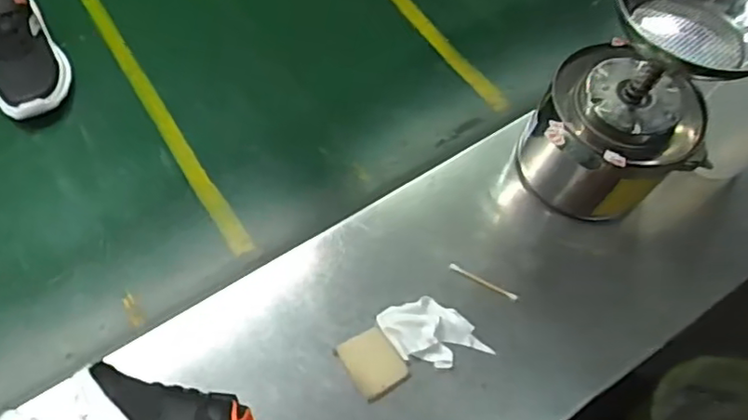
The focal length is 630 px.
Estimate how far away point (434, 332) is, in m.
0.571
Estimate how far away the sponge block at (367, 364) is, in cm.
57.3
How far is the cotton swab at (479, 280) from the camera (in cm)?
61.5
